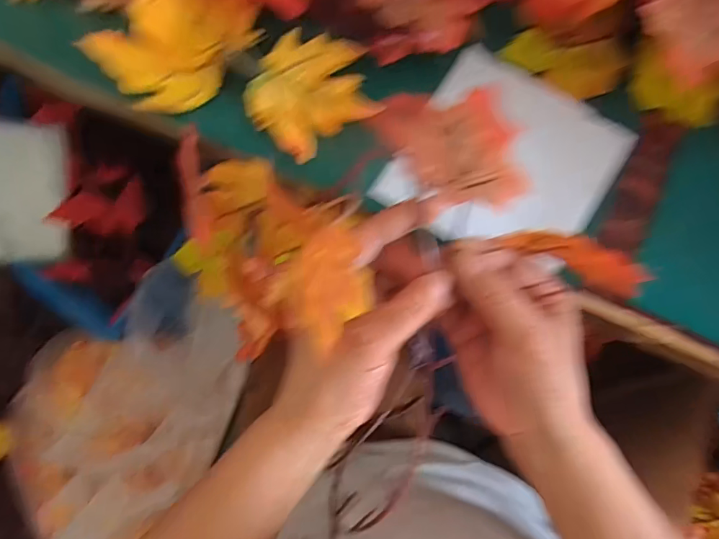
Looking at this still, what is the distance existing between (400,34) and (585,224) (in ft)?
0.631

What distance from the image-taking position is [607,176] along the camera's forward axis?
1.113 feet

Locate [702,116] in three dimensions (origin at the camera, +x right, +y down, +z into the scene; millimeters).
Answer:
(251, -112, 344)

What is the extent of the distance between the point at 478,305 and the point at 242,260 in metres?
0.169

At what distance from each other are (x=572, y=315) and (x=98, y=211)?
813 millimetres

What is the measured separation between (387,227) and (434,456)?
10.72 inches

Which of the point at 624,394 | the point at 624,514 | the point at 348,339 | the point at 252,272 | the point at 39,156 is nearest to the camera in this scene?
the point at 348,339

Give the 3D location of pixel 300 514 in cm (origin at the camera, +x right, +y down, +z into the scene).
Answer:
(-4.4, 18.4, 35.3)

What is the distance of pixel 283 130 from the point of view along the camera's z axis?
13.53 inches

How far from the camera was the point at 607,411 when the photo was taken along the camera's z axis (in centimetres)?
56.0

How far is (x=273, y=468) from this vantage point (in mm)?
257

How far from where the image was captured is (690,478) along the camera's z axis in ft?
1.684

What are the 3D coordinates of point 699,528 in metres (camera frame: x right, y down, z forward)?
(0.576, 0.438, 0.793)

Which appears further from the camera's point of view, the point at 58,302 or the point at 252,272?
the point at 58,302

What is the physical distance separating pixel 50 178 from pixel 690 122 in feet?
3.251

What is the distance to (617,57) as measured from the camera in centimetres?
35.3

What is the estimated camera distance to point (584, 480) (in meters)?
0.259

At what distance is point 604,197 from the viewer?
33.8 centimetres

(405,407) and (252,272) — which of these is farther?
(405,407)

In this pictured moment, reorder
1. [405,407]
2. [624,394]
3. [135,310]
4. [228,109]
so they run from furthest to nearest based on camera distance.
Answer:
[135,310], [624,394], [405,407], [228,109]

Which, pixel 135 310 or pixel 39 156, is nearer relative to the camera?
pixel 135 310

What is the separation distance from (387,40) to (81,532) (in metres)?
0.622

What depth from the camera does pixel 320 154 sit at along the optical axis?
1.146 ft
